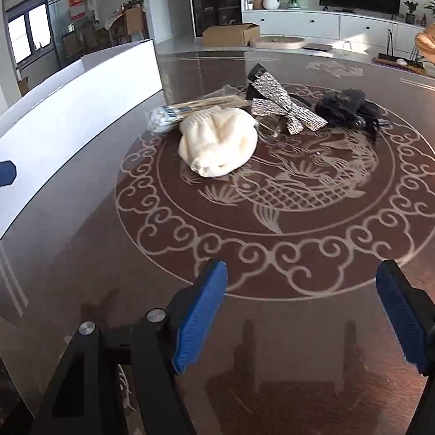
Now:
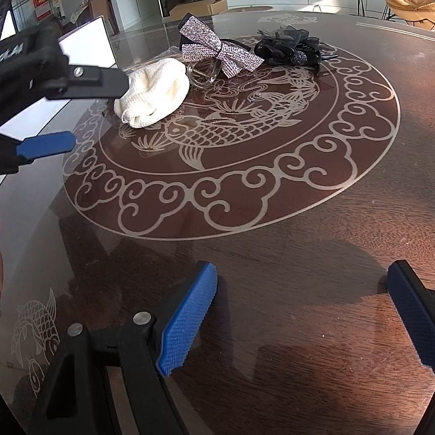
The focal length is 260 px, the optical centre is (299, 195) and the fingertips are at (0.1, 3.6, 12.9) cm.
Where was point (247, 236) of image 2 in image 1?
[328, 300]
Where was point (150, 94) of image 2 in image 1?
[222, 146]
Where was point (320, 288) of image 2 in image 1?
[387, 344]
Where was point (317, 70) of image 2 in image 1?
[373, 136]
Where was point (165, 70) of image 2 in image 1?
[237, 124]
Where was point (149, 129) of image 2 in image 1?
[217, 179]
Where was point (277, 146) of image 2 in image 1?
[347, 217]
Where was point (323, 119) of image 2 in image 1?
[384, 193]
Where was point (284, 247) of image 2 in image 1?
[358, 311]
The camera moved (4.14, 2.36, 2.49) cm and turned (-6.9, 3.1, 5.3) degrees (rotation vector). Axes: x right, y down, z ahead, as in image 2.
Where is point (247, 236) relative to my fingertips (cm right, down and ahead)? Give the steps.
In image 1: (328, 300)
Lens distortion: small
With the camera's turn undone = (328, 300) rotated by (6.9, -3.1, -5.3) degrees = (321, 262)
Shift in x = 321 - 247 = 74 px
Pixels from centre = 321 - 299 = 22 px
Depth = (focal length · move right - pixels from centre · move ahead) / shift = (260 · 4.14 - 22 · 2.49) / 74 = (1076.4 - 54.78) / 74 = 1021.62 / 74 = 13.8 cm
Right of the camera = (x - centre x) · depth / focal length = (247 - 299) · 13.8 / 260 = -2.8 cm
Down from the camera = (y - centre y) · depth / focal length = (236 - 195) · 13.8 / 260 = 2.2 cm
From the fingertips = (right, down, depth) - fingertips = (-2.8, 2.2, 13.8) - (0.1, 3.6, 12.9) = (-2.9, -1.4, 0.9) cm
If I closed now, would that point be between the fingertips? maybe
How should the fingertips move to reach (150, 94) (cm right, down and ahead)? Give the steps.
In image 1: (222, 146)
Lens distortion: too large to triangulate
Estimated depth ≈ 17.5 cm
Right of the camera ≈ -12.2 cm
Down from the camera ≈ -8.2 cm
From the fingertips = (right, down, depth) - fingertips = (-12.2, -8.2, 17.5) - (0.1, 3.6, 12.9) = (-12.3, -11.8, 4.6) cm
If I closed now, would that point be between the fingertips? no
